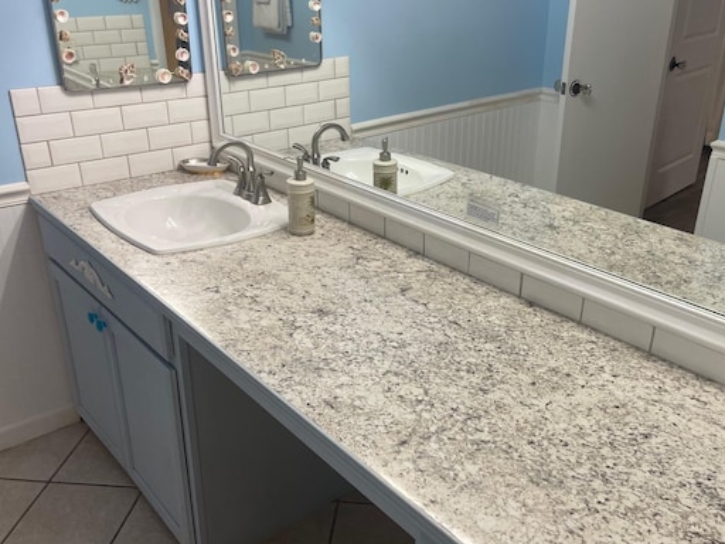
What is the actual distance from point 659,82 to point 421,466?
2.35ft

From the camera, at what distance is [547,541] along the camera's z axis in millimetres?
877

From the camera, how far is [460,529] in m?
0.89

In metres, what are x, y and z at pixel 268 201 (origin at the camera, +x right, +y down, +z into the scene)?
(-0.27, -0.20, 2.07)

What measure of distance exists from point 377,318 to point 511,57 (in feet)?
1.93

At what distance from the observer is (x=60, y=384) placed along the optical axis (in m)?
2.43

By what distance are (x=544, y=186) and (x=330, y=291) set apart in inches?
19.8

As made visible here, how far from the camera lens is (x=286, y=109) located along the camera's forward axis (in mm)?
2176

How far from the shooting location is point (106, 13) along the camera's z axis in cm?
212

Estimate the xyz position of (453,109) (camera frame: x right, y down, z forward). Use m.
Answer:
(0.21, -0.37, 1.62)

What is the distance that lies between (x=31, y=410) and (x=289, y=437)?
1045mm

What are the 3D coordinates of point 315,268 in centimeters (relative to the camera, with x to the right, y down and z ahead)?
(-11, -1, 167)

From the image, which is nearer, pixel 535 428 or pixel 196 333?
pixel 535 428

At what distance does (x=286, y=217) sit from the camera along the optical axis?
1.98m

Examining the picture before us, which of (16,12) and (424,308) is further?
(16,12)

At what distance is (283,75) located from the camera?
2151 mm

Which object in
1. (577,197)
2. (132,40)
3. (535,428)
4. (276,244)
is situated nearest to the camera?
(535,428)

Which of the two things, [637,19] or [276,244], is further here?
[276,244]

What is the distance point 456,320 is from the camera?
4.63 ft

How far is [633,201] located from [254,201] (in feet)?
3.73

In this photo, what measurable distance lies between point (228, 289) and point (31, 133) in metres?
0.95

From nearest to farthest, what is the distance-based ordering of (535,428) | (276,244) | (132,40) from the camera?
(535,428) < (276,244) < (132,40)

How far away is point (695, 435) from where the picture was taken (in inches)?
42.1
